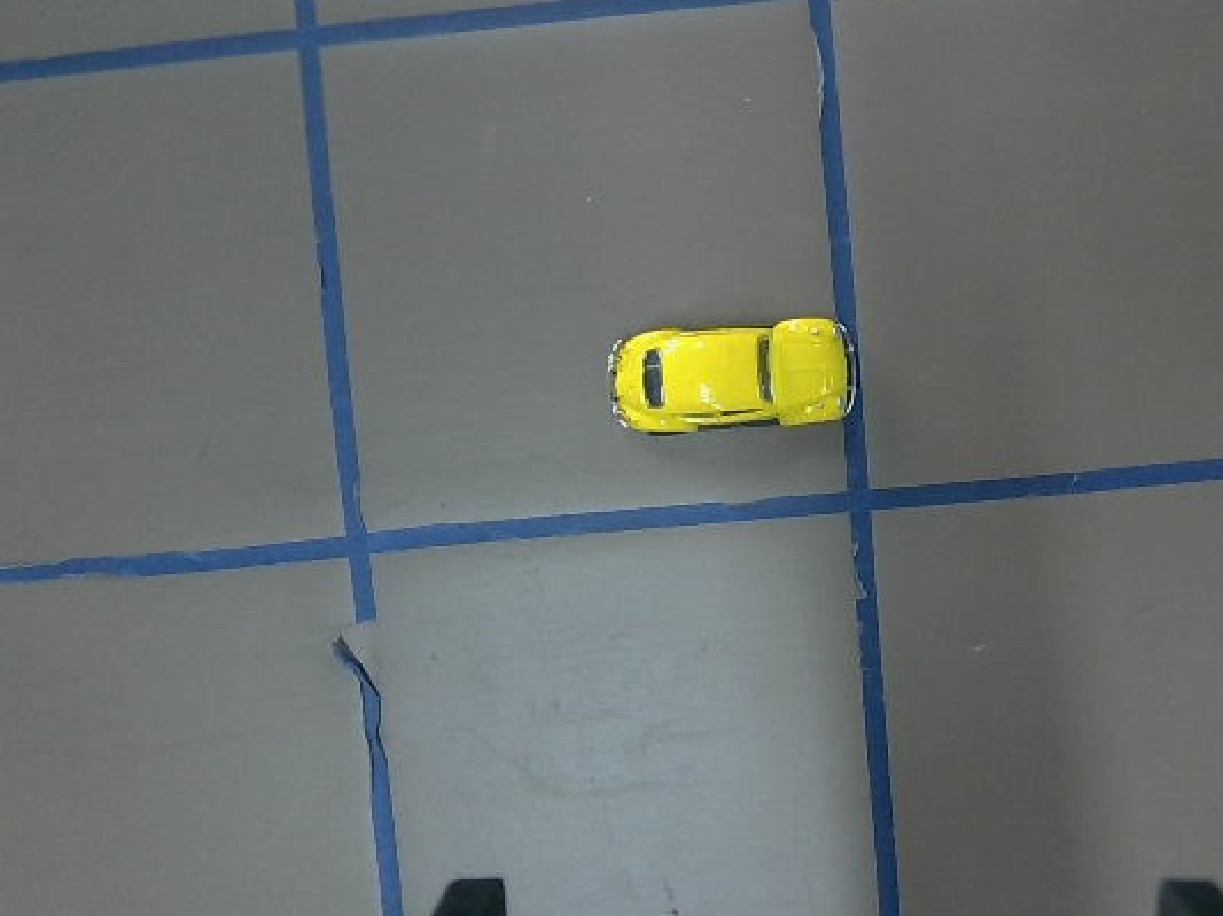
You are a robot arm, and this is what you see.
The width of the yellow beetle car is 1.6 inches.
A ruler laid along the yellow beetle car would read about 4.3 inches.
